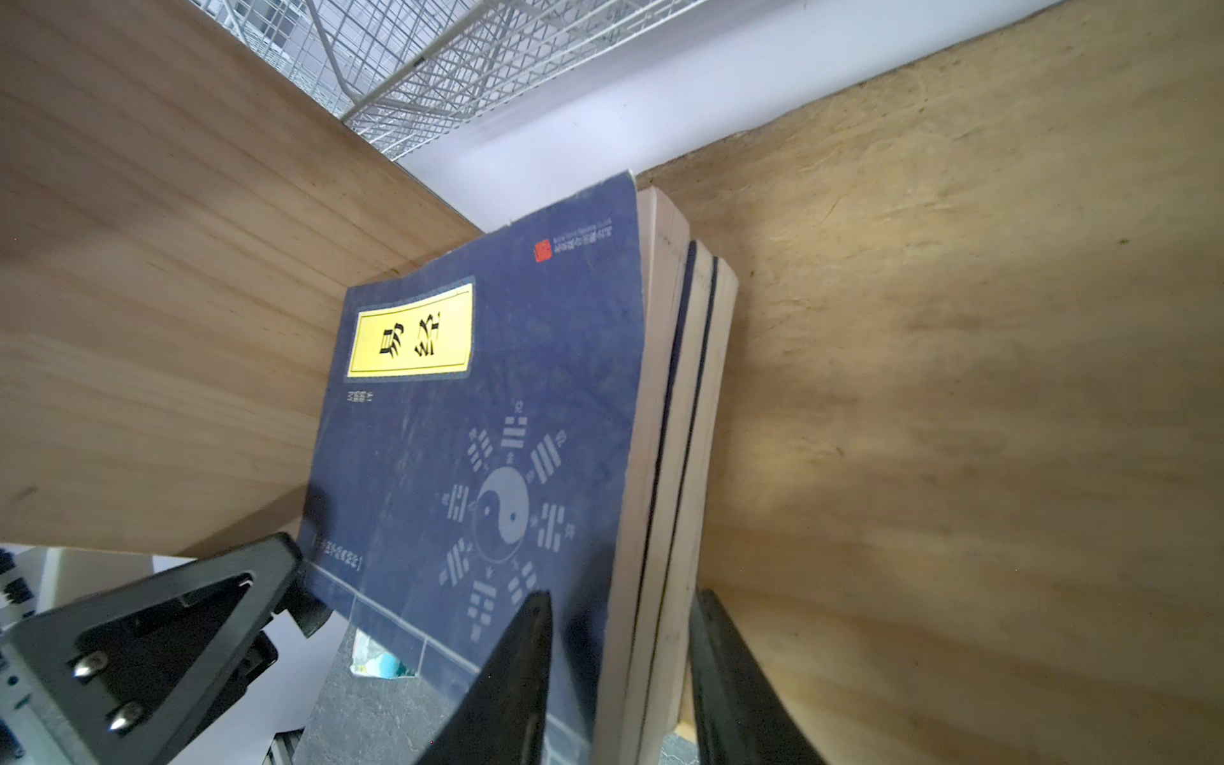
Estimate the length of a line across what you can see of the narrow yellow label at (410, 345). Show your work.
True size ≈ 2.9 cm
Edges: (408, 304), (413, 375)
Size in pixels = √((413 - 408)² + (375 - 304)²) = 71 px
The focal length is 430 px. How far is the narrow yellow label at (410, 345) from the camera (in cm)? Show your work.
Depth = focal length × true size / size in pixels = 430 × 2.9 / 71 = 17.6 cm
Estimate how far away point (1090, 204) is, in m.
0.100
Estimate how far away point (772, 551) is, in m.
0.114
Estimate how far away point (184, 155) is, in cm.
17.2
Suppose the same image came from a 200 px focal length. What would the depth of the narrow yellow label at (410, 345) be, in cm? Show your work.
Depth = focal length × true size / size in pixels = 200 × 2.9 / 71 = 8.2 cm
